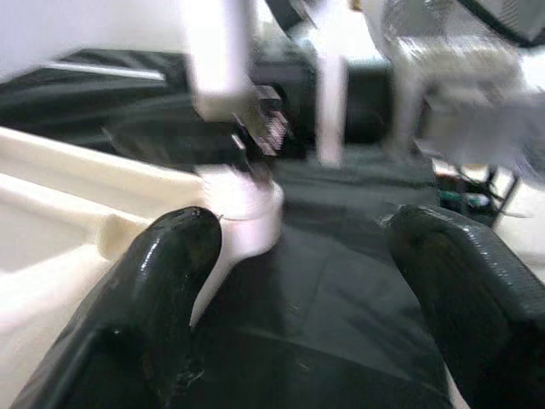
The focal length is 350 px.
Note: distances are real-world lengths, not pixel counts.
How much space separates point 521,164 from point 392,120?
6.2cm

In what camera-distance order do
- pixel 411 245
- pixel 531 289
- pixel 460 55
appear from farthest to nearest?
pixel 460 55 > pixel 411 245 > pixel 531 289

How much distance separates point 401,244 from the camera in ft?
0.293

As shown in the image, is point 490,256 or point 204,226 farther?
point 204,226

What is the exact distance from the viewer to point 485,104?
142 millimetres

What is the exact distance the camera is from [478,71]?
0.450 feet

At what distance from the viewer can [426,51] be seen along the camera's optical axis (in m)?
0.138

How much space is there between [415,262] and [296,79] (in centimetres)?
10.1

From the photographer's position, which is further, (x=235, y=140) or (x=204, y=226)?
(x=235, y=140)

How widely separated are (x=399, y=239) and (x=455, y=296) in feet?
0.078

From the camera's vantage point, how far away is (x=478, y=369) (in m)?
0.064

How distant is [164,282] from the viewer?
0.219 ft

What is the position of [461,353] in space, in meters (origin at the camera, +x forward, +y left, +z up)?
(0.068, -0.036, -0.029)

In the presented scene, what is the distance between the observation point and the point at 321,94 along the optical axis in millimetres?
150

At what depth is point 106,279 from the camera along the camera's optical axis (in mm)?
65

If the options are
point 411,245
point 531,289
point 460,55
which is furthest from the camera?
point 460,55

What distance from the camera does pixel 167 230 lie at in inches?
3.06

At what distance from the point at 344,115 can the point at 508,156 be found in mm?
76

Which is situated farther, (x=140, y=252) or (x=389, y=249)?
(x=389, y=249)

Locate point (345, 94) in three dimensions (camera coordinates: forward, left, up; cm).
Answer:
(14.8, -2.9, 4.8)

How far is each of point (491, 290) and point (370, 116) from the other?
105 mm

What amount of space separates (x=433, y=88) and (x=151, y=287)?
131mm

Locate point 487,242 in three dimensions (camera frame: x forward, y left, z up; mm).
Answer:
(68, -41, -7)
